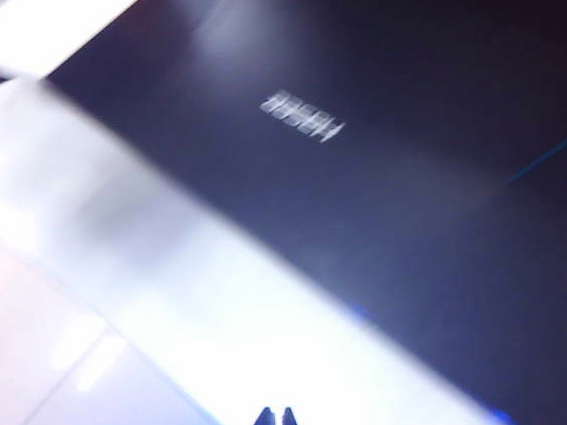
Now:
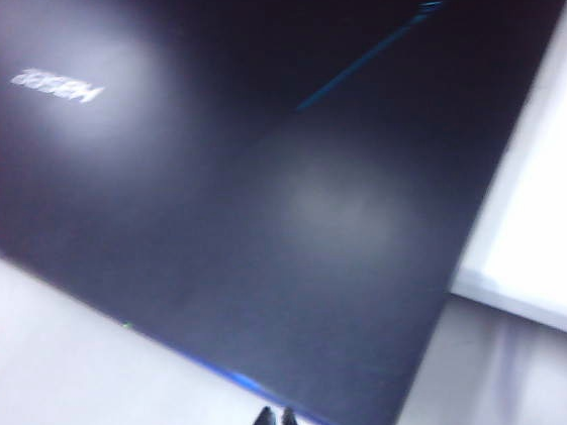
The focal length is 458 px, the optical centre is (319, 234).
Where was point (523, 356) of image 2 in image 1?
out of view
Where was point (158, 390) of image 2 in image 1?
[352, 352]
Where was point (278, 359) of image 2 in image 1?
[491, 389]
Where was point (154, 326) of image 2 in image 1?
[400, 342]
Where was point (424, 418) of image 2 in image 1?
hidden
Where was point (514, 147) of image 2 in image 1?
out of view
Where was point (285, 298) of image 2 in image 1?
[497, 343]
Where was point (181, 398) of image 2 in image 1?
[370, 362]
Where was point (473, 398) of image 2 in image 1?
out of view
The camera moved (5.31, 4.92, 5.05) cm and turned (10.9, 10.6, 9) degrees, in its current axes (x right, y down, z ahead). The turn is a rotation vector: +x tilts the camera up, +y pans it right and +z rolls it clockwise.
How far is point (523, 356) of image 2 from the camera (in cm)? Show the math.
Match in image 1: out of view, so can't triangulate
Depth ≈ 18.0 cm
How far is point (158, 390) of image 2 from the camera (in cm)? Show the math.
Match in image 1: (352, 352)
Lens distortion: small
Without the rotation = (352, 352) rotated by (-10.9, -10.6, -9) degrees = (293, 450)
Disparity in x = 293 − 158 = 135 px
Pixels from centre = 293 − 319 = -26 px
Depth = (focal length × move right − pixels from centre × move ahead) ÷ disparity = (458 × 5.31 − (-26) × 5.05) ÷ 135 = (2431.98 − (-131.3)) ÷ 135 = 2563.28 ÷ 135 = 19.0 cm
